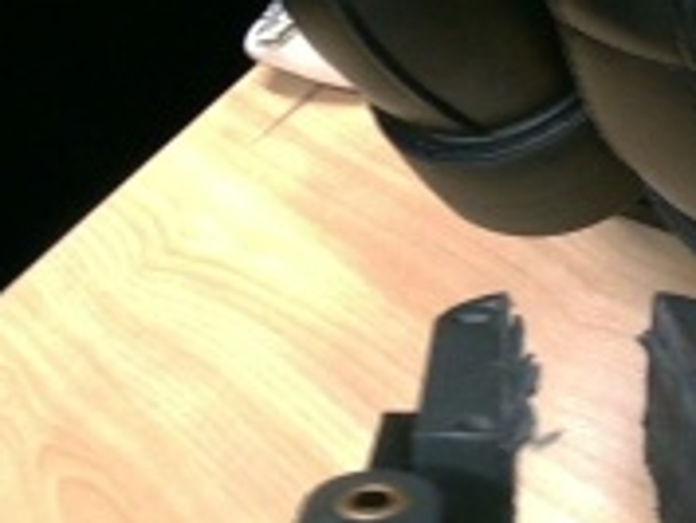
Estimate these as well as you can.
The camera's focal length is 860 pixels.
Camera-to-spot at [237, 92] range in mm? Reply in plain English.
Relative to the camera, the spot at [237, 92] sits at a depth of 558 mm.
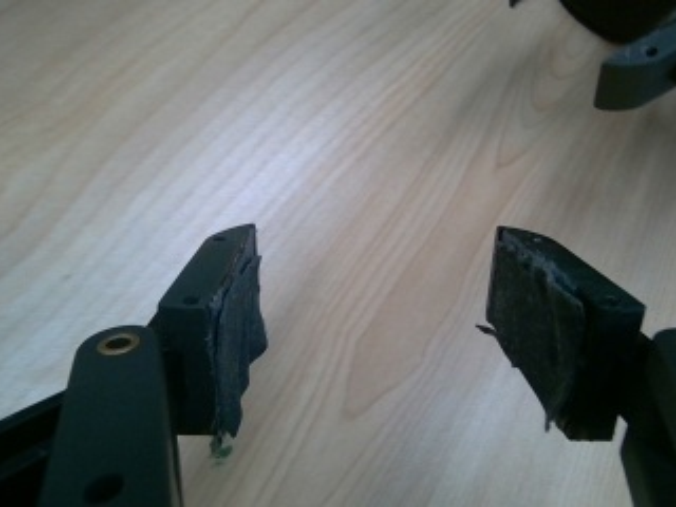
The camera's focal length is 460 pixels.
Camera-to-spot at [279, 224] range in mm? Reply in plain English.
Relative to the camera, the spot at [279, 224] sits at a depth of 163 mm.
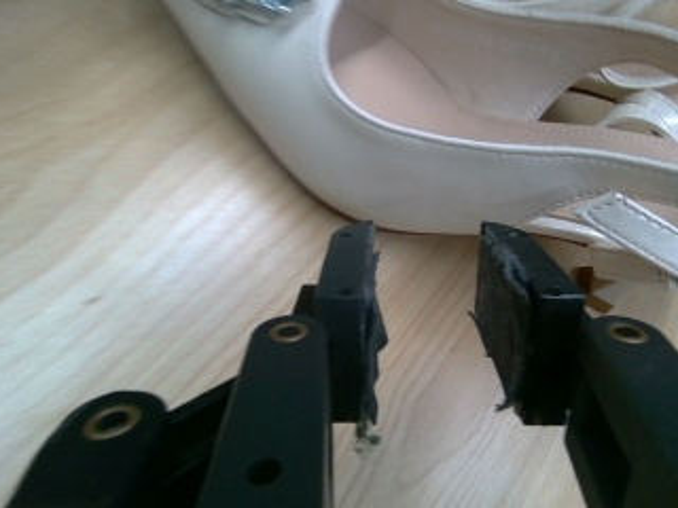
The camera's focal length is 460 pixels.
Camera-to-spot at [293, 263] range in mm? Reply in plain English.
Relative to the camera, the spot at [293, 263] sits at a depth of 144 mm.
